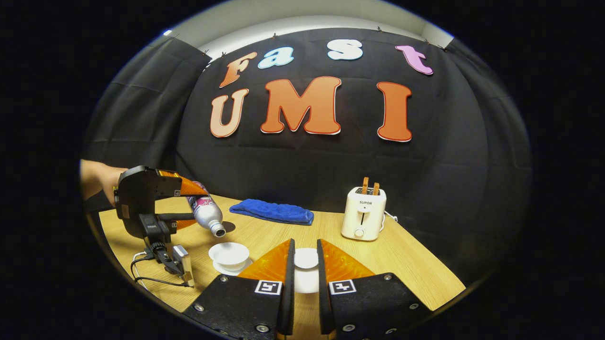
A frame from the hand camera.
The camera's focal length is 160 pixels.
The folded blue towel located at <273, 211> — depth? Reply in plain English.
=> The z-distance from the camera to the folded blue towel located at <273, 211> is 59.6 cm.
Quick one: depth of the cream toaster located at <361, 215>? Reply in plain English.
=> The cream toaster located at <361, 215> has a depth from the camera of 37.8 cm.
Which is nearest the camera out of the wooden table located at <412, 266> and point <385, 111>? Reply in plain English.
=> Out of the wooden table located at <412, 266> and point <385, 111>, closest to the camera is the wooden table located at <412, 266>.
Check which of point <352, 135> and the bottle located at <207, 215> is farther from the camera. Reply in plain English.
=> Of point <352, 135> and the bottle located at <207, 215>, the one sitting further away is point <352, 135>.
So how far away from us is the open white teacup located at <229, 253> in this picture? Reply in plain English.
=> The distance between the lens and the open white teacup located at <229, 253> is 22.1 cm.
